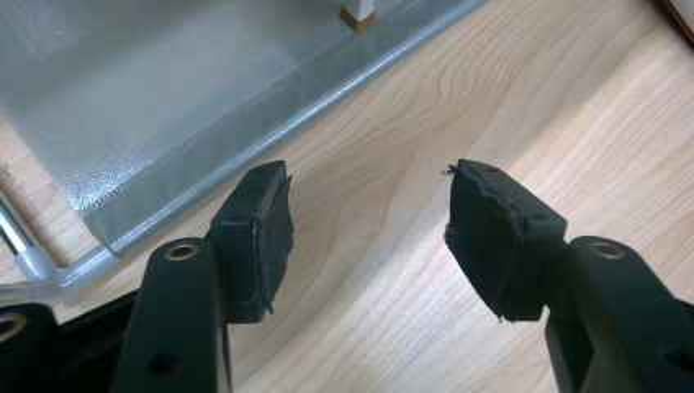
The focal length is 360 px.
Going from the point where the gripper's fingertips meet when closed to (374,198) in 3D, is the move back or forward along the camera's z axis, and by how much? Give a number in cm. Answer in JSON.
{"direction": "forward", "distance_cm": 8.6}

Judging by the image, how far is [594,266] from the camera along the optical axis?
6.7 centimetres

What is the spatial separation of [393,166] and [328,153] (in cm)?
3.7

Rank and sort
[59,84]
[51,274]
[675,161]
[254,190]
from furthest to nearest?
1. [675,161]
2. [59,84]
3. [51,274]
4. [254,190]

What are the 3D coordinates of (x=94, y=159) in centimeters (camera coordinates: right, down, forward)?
(-12.7, -1.9, 17.6)

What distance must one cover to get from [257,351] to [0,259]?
128 millimetres

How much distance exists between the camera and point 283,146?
19.1 cm

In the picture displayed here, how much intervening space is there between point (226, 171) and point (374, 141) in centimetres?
8.0

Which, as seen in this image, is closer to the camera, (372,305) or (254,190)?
(254,190)

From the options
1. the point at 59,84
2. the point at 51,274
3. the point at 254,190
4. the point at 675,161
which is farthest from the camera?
the point at 675,161

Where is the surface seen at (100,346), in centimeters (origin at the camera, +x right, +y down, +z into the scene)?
(-4.7, 2.8, 6.7)

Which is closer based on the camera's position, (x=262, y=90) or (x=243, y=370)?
(x=243, y=370)

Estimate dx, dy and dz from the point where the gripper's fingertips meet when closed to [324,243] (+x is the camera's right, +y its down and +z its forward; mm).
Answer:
(-16, 29, 79)

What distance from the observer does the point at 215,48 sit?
0.194 m

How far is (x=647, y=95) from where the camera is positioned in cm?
22.7

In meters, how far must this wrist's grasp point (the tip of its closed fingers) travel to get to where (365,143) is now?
0.093

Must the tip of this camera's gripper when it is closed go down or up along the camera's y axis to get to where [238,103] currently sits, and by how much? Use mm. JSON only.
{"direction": "up", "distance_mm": 45}

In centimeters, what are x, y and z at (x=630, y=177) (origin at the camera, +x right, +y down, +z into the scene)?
(17.4, -1.2, 21.6)

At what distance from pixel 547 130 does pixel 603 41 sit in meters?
0.077

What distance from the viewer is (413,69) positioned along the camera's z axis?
20.8cm

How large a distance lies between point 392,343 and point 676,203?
0.196 metres

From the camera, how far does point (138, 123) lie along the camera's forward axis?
0.182m

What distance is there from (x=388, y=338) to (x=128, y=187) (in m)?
0.152

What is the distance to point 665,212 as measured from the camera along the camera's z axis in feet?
0.706

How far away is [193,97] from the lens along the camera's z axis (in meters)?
0.188

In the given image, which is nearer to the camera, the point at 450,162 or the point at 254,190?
the point at 254,190

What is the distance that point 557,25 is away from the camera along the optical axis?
0.226m
